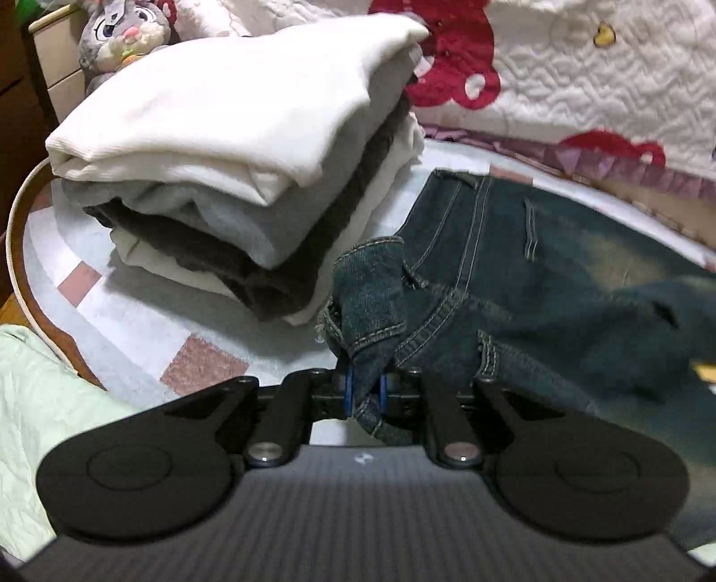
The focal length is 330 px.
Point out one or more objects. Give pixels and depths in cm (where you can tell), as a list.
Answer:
- pale patchwork bed cover [147, 312]: 31.1 cm
- grey plush rabbit [121, 36]
- dark blue denim jeans [513, 286]

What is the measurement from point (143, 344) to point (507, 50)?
601 millimetres

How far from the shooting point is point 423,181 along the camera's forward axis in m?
0.413

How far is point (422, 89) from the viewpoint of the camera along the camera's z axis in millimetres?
471

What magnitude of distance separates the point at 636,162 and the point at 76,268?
871 millimetres

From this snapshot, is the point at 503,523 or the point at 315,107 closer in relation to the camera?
the point at 503,523

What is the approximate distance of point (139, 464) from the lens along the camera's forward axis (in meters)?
0.047

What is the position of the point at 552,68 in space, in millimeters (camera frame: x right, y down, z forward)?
(279, -305, 352)

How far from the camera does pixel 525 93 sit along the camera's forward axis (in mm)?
402

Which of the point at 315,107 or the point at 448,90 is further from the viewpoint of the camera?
the point at 448,90

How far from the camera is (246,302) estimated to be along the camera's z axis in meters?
0.245

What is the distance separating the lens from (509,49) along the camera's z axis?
1.202ft

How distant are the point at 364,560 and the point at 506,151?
557 millimetres

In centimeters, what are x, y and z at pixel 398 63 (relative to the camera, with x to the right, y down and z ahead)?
(3.9, -22.1, 29.1)

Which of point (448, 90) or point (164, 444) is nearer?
point (164, 444)

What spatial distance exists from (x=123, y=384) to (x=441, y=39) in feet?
1.986

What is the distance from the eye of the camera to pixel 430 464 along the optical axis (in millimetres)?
57

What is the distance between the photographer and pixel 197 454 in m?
0.054
